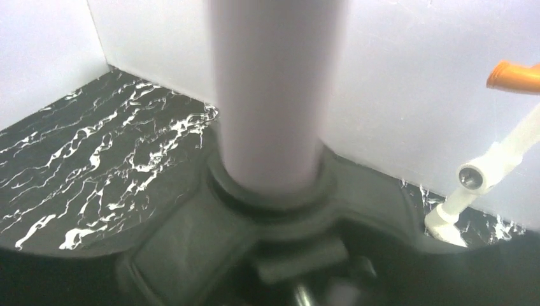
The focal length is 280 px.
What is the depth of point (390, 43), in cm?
39.0
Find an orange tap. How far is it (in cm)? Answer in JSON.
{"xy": [514, 78], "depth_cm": 20.3}
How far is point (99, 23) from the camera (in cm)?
59.4
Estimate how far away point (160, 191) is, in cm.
43.0
